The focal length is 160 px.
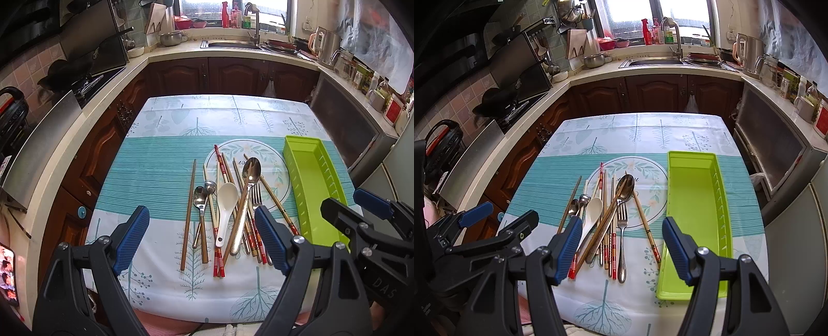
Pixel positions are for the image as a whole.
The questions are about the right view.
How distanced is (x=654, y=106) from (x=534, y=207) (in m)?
0.868

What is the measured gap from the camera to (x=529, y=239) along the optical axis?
0.312 meters

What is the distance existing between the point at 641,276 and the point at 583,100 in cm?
102.1

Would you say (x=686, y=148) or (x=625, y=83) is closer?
(x=686, y=148)

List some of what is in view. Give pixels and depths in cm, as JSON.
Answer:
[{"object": "fork", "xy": [621, 232], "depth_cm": 29.3}, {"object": "white soup spoon", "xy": [593, 210], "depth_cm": 33.2}]

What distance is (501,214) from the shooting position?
0.453m

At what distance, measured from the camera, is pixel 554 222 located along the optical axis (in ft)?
1.095

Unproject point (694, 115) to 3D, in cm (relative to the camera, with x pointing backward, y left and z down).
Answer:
(-52.0, -27.7, -23.7)

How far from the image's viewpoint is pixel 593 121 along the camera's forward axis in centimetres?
59.9

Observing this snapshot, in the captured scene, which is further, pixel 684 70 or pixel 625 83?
pixel 625 83

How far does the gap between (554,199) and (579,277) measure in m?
0.207

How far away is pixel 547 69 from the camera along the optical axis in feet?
2.852

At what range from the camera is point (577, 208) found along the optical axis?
34.0 cm

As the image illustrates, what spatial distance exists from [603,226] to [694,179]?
0.228 metres

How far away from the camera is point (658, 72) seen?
72.5 cm

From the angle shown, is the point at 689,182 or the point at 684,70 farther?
the point at 684,70

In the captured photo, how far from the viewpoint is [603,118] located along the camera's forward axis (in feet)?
1.955

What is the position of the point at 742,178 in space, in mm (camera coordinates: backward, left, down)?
(-316, -305, 0)
